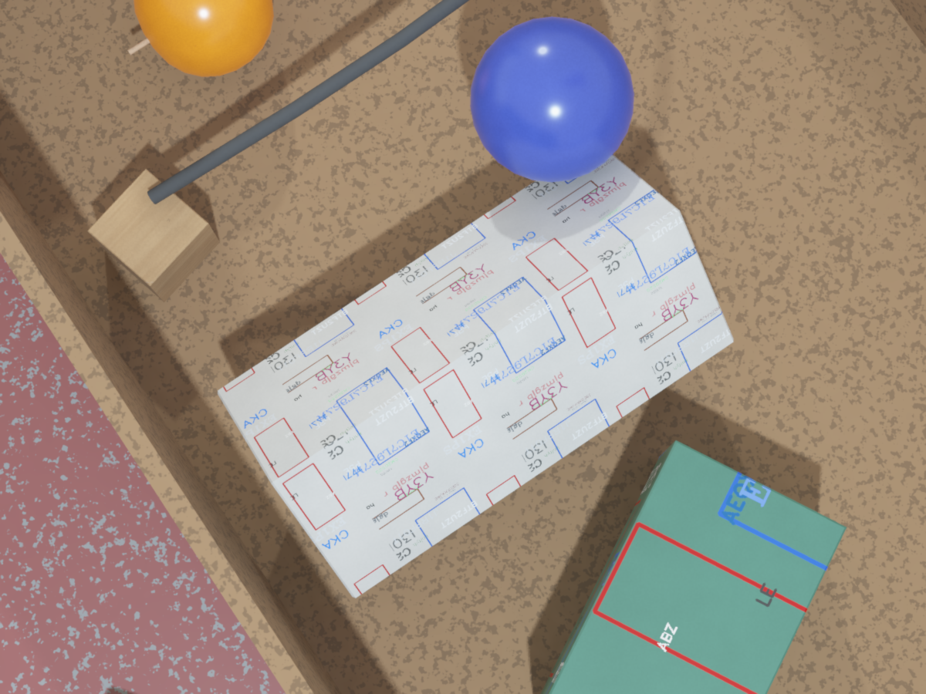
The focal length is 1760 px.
Who's farther from the camera here, the box near (x=478, y=367) or pixel (x=904, y=143)?

pixel (x=904, y=143)

What's the distance to the block near (x=154, y=237) from the camera position? [centimeters] Number only.

75.6

Please determine how far apart the block near (x=154, y=237) and the box near (x=478, y=367) are. [centimeters] Number only.

16.4

In this picture, how far from the camera is pixel (x=367, y=280)? [centimeters] Number only.

79.1

What distance is the ball near (x=552, y=99) from the camera at? [centimeters] Number only.

68.5

